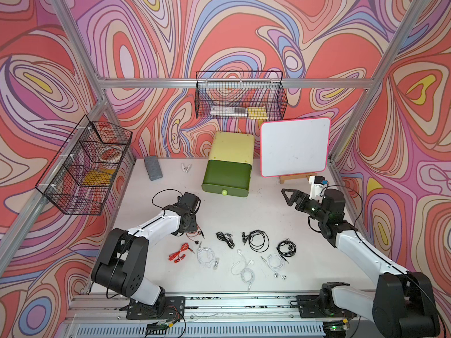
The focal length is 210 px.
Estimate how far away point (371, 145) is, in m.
0.907
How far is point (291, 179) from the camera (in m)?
1.077
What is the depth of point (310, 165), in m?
1.072
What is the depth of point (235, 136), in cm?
100.4
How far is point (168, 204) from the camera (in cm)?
69.2
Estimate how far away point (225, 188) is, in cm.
86.9
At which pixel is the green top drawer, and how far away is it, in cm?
(228, 178), 94.0 cm
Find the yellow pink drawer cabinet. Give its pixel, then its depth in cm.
(228, 146), 97.3 cm
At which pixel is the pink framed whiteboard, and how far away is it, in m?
(292, 147), 1.027 m
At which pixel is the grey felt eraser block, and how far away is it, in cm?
(152, 163), 116.6 cm
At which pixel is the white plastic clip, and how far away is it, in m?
(184, 170), 1.142 m
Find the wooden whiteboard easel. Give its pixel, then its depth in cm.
(282, 179), 107.6 cm
